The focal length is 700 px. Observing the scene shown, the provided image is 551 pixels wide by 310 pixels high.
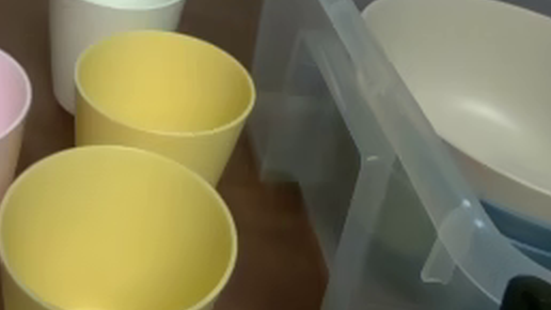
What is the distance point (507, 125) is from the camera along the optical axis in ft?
1.354

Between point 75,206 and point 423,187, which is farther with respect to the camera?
point 75,206

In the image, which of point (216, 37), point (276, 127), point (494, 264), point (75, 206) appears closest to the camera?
point (494, 264)

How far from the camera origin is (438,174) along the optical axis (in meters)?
0.198

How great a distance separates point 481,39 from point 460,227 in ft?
0.809

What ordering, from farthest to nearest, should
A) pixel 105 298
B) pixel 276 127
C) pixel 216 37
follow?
pixel 216 37 → pixel 276 127 → pixel 105 298

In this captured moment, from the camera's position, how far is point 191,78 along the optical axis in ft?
1.057

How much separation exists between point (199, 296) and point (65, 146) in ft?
0.529

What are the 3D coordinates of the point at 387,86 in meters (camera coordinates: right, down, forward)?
(0.034, -0.022, 0.228)

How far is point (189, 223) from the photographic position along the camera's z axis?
250 mm

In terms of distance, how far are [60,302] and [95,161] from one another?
65 millimetres

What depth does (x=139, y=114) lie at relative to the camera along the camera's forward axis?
32.5cm

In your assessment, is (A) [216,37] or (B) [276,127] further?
(A) [216,37]

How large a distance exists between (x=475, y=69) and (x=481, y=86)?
10mm

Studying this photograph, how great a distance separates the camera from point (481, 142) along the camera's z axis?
41.0 centimetres

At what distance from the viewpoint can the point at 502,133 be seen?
41.2cm

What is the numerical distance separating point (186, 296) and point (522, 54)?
0.253 m

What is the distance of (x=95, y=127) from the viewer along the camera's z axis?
27.2 cm

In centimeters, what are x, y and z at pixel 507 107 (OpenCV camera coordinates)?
(12.6, -2.8, 41.3)

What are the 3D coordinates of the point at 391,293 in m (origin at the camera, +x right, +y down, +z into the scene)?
(0.035, 0.043, 0.234)

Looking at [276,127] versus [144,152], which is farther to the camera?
[276,127]

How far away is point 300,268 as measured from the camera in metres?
0.348

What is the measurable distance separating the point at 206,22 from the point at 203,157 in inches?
9.83
